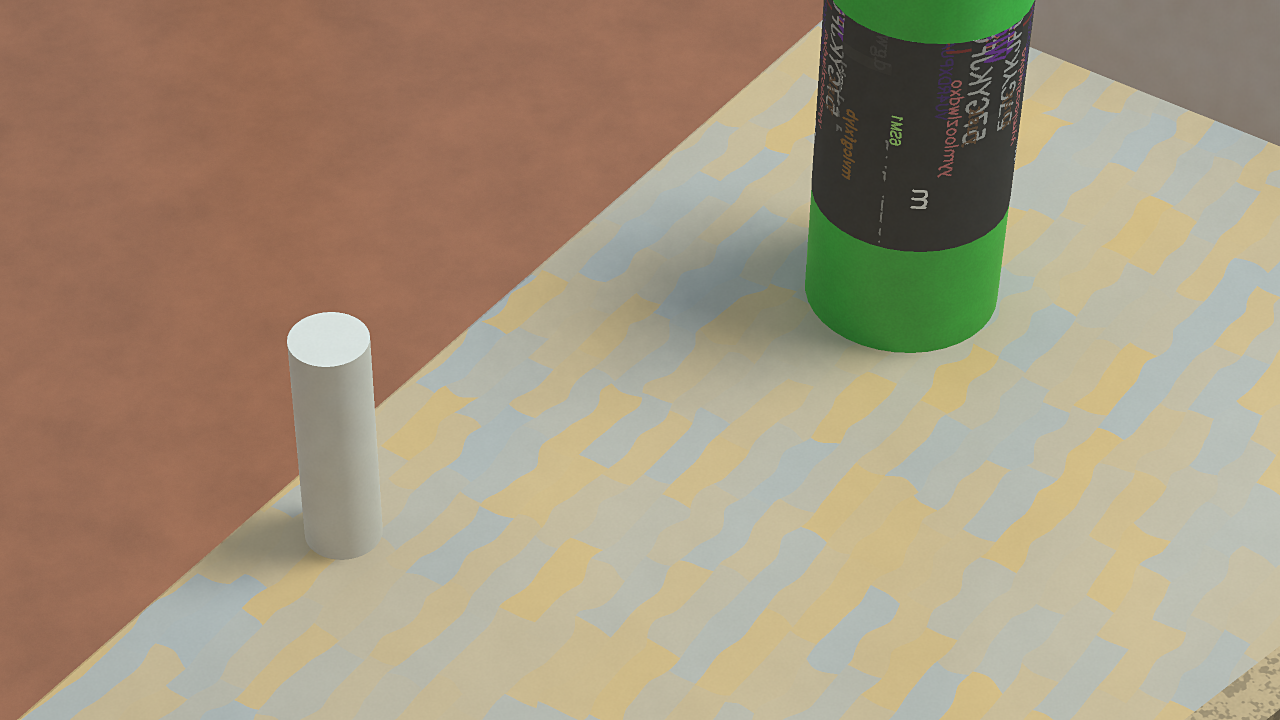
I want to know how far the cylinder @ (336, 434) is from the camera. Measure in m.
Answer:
0.777
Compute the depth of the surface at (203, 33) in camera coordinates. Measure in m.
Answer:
2.487
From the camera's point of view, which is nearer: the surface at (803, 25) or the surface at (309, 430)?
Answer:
surface at (309, 430)
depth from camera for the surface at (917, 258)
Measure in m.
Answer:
0.852
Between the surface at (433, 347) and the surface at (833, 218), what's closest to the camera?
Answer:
surface at (833, 218)
